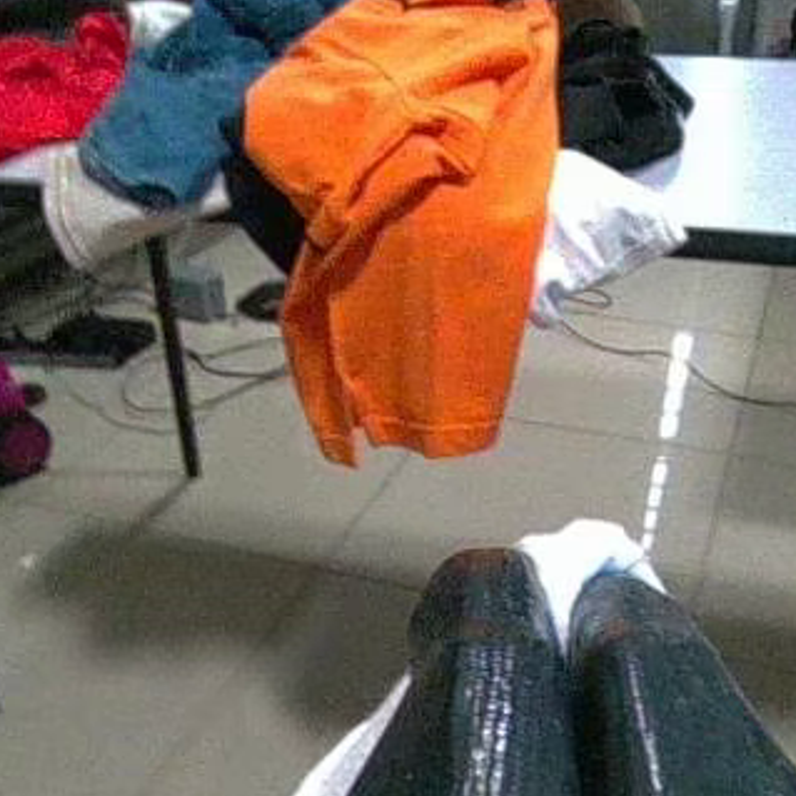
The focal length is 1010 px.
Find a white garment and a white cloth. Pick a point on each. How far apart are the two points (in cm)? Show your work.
White garment: at (605, 545), depth: about 9.8 cm
White cloth: at (610, 223), depth: about 70.3 cm
Difference across the image: about 21.5 cm
Depth difference = 70.3 - 9.8 = 60.5 cm
Straight-line distance = sqrt(difference across the image^2 + depth difference^2) = sqrt(21.5^2 + 60.5^2) = 64.2 cm
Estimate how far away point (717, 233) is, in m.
0.700
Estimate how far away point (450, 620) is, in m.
0.085
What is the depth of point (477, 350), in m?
0.711
